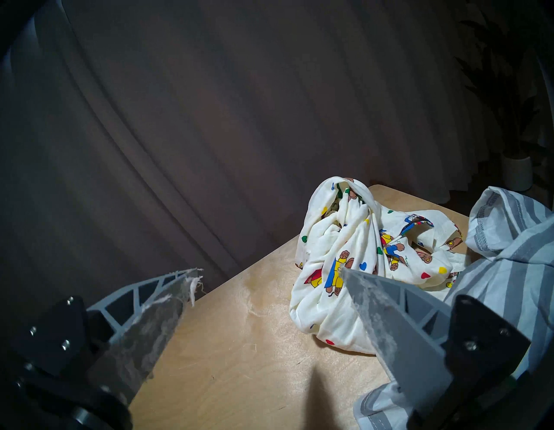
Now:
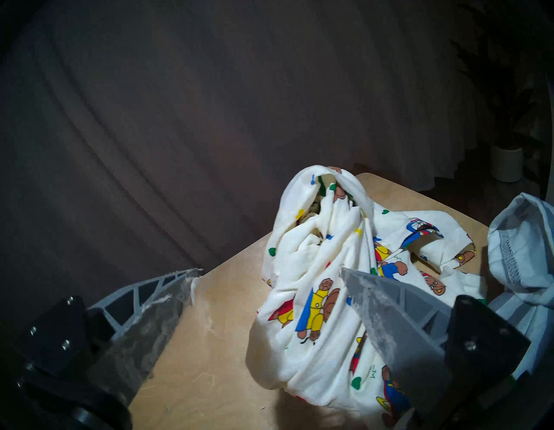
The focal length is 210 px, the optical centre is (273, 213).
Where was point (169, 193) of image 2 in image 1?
[201, 208]
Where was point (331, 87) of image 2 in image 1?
[345, 110]
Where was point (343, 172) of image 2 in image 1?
[355, 181]
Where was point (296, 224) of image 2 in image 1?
[321, 217]
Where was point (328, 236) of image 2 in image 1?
[345, 225]
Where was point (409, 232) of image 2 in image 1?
[406, 223]
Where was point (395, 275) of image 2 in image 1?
[395, 251]
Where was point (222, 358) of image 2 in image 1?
[262, 330]
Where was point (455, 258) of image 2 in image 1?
[446, 244]
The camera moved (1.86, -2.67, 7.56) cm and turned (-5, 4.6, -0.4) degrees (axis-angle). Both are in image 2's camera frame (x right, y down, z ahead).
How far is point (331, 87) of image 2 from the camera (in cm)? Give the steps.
In image 1: (345, 110)
Lens distortion: too large to triangulate
Estimated depth ≈ 82.3 cm
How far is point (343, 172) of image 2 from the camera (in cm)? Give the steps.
In image 1: (355, 181)
Lens distortion: small
Without the rotation = (355, 181) rotated by (5, -4.6, 0.4) degrees = (338, 164)
Parallax in y = 164 - 172 = -8 px, too small to triangulate
Estimated depth ≈ 20.5 cm
